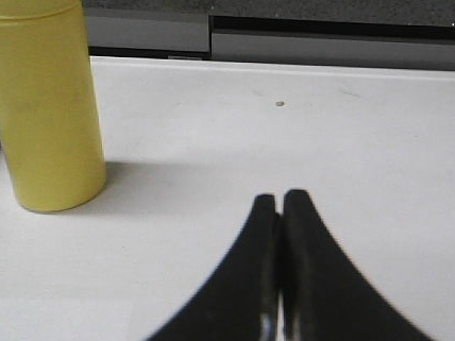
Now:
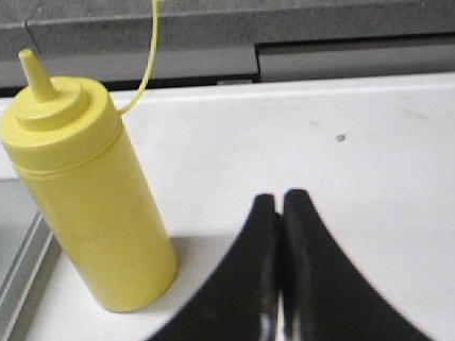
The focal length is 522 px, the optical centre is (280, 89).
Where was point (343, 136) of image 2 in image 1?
[283, 103]
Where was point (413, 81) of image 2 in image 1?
[352, 70]
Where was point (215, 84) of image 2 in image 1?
[165, 58]
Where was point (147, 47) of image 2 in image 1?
[106, 7]
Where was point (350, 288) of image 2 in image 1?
on the gripper
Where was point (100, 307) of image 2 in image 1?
[22, 207]
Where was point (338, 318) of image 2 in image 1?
on the gripper
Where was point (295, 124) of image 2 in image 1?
[239, 91]
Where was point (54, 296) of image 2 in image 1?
out of view
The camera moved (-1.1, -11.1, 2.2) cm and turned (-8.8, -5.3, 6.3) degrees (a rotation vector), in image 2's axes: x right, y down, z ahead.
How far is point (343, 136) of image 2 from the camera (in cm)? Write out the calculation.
In image 1: (283, 103)
Lens distortion: small
Without the rotation = (283, 103) rotated by (8.8, 5.3, -6.3) degrees = (329, 19)
Parallax in y = 19 - 136 = -117 px
Pixels from centre = 19 - 89 = -70 px
Depth = (focal length · move down - pixels from centre · move ahead) / parallax = (522 · (-11.1) - (-70) · 2.2) / (-117) = (-5794.2 - (-154)) / (-117) = -5640.2 / (-117) = 48.2 cm
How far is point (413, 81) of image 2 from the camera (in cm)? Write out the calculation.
In image 1: (352, 70)
Lens distortion: small
Without the rotation = (352, 70) rotated by (8.8, 5.3, -6.3) degrees = (397, -23)
Parallax in y = -23 - 81 = -104 px
Pixels from centre = -23 - 89 = -112 px
Depth = (focal length · move down - pixels from centre · move ahead) / parallax = (522 · (-11.1) - (-112) · 2.2) / (-104) = (-5794.2 - (-246.4)) / (-104) = -5547.8 / (-104) = 53.3 cm
